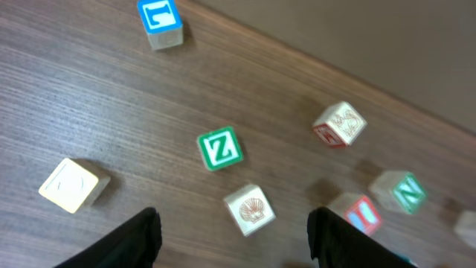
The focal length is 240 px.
Question: Tell me the along-axis distance from the gripper's tips to the cream cube at pixel (248, 205). A rough figure will do.
Answer: 8cm

Question: How far away from the viewer does the green-and-white cube at pixel (219, 145) sit? A rough figure will do.
Answer: 20cm

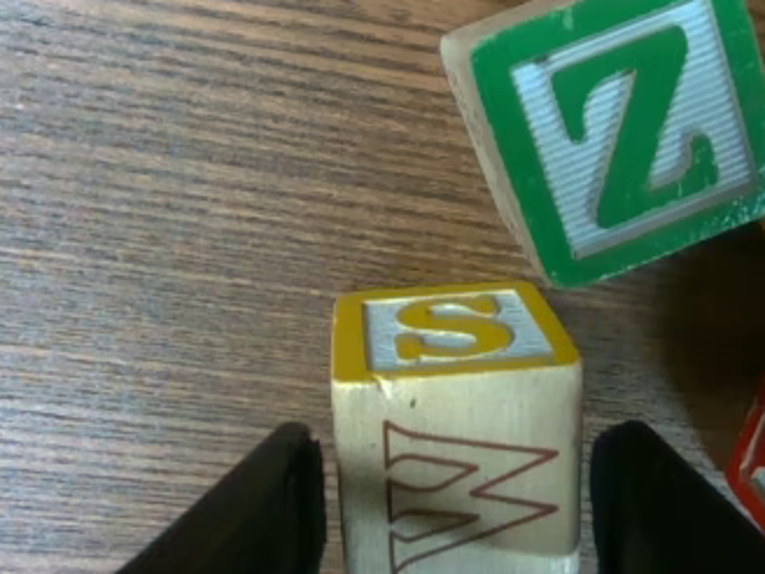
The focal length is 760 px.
Question: How far away from the viewer does the green cube at pixel (612, 89) sit? A rough figure will do.
Answer: 8cm

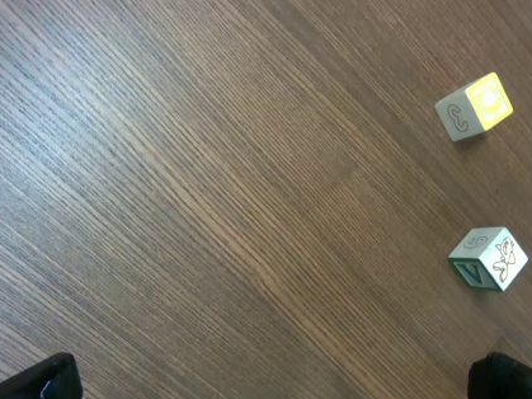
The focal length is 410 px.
Question: How far away from the viewer does the cream cube at pixel (489, 258) sit? A rough figure will do.
Answer: 26cm

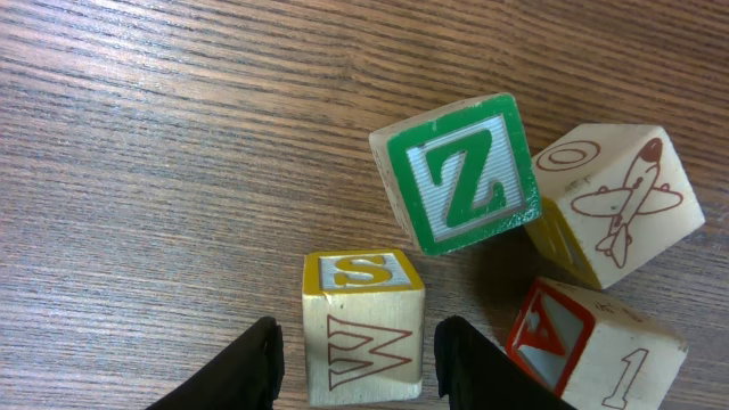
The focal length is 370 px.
Question: How far away from the viewer does the green cube at pixel (451, 153) sit? A rough figure will do.
Answer: 8cm

